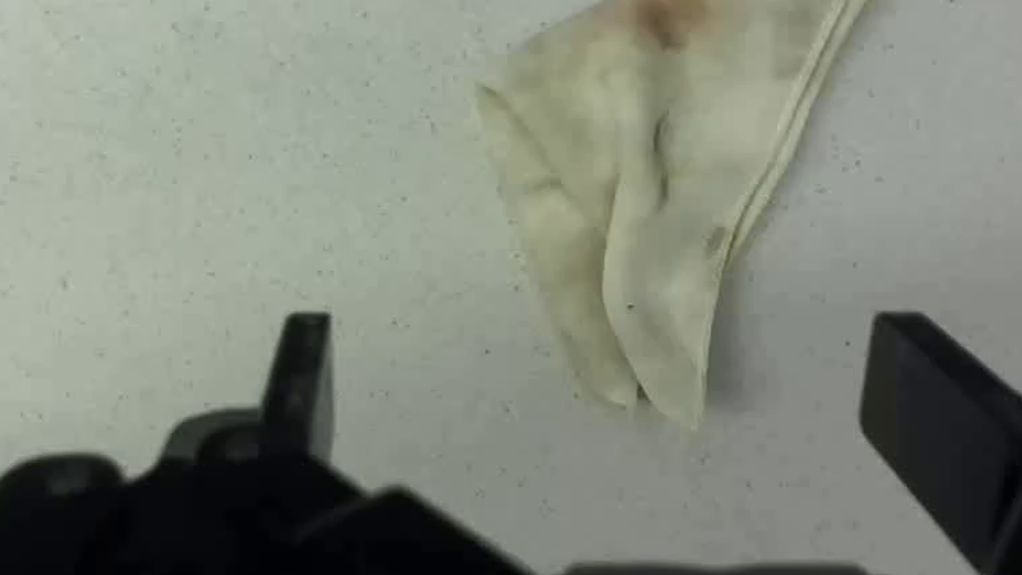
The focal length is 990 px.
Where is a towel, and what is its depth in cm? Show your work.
Pixel: (642, 106)
Edge pixels: (506, 58), (781, 172)
Apparent span = sqrt((781 - 506)**2 + (172 - 58)**2) = 298 px
Actual span ~ 14.4 cm
Distance from the camera = focal length * actual span / apparent span = 990 * 14.4 / 298 = 47.8 cm
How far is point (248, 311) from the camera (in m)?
0.51
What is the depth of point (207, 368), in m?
0.52
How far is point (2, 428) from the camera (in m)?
0.53
